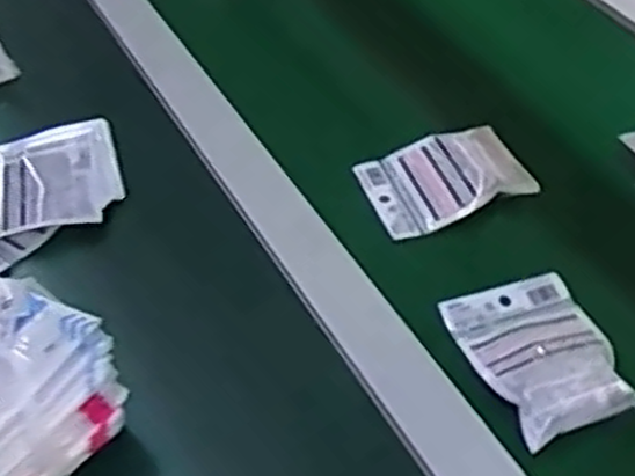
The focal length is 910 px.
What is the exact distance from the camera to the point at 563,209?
2.417 ft

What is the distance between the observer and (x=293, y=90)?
3.048 ft

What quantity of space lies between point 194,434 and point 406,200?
0.259 metres

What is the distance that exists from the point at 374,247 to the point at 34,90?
376mm

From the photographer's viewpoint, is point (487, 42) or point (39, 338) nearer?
point (39, 338)

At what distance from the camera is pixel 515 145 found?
2.551 ft

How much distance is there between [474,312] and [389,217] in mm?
121

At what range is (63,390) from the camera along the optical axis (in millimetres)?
537

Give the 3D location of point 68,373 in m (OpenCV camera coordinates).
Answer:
(-0.149, 0.081, 0.539)

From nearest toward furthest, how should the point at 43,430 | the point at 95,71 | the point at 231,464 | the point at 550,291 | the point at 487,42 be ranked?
the point at 43,430, the point at 550,291, the point at 231,464, the point at 95,71, the point at 487,42

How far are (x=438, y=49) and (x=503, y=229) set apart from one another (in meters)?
0.295

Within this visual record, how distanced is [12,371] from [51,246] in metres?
0.192

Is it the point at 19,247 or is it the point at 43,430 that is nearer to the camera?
the point at 43,430

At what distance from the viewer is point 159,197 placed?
737 millimetres

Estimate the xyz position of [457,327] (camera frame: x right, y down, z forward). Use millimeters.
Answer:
(99, 63, 642)

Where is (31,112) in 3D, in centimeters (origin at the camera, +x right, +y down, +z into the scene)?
(-26.9, -11.8, 85.5)

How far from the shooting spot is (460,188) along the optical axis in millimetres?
733

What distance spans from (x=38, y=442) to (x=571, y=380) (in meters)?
0.337

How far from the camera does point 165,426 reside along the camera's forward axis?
736mm

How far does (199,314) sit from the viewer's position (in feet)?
2.390

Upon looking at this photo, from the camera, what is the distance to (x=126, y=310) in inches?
28.55

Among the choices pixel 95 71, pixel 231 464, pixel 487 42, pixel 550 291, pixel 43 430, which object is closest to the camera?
pixel 43 430
